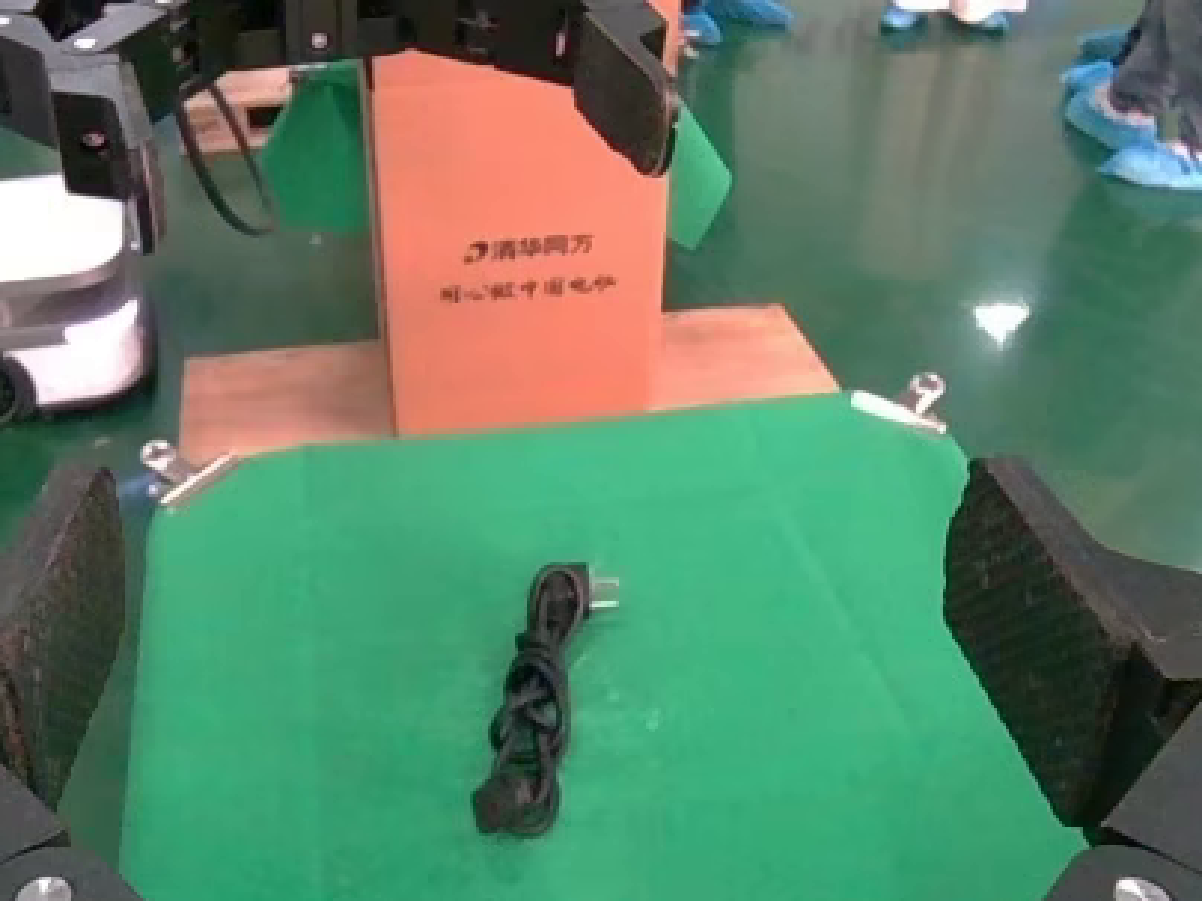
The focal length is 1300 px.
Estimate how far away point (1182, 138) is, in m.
2.757
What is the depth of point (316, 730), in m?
0.747
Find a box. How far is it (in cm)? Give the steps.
Location: (519, 215)
Edge pixels: (375, 247), (666, 224)
Apparent span = √((666 - 375)² + (247 - 224)²) = 292 px
Real span ≈ 42.5 cm
Depth = focal length × real span / apparent span = 1300 × 42.5 / 292 = 189.2 cm
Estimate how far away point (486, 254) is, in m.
1.885
